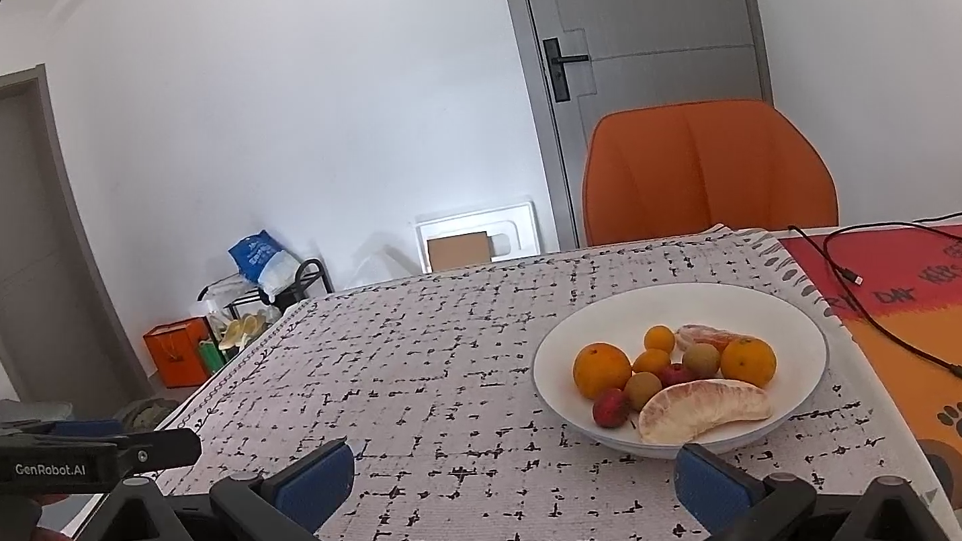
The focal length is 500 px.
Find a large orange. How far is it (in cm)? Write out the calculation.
Pixel: (599, 368)
Endpoints: (574, 379), (627, 358)
Span in the image = √((627 - 574)² + (379 - 358)²) = 57 px
Actual span ≈ 4.0 cm
Depth = focal length · actual span / span in the image = 500 · 4.0 / 57 = 35.1 cm
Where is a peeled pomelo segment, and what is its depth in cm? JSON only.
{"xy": [678, 414], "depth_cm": 29.5}
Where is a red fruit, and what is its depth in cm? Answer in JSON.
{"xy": [610, 408], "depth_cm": 30.8}
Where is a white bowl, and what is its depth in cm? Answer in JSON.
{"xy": [618, 320], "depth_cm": 40.7}
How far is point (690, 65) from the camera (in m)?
1.534
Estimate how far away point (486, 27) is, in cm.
157.4
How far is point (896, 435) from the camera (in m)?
0.237
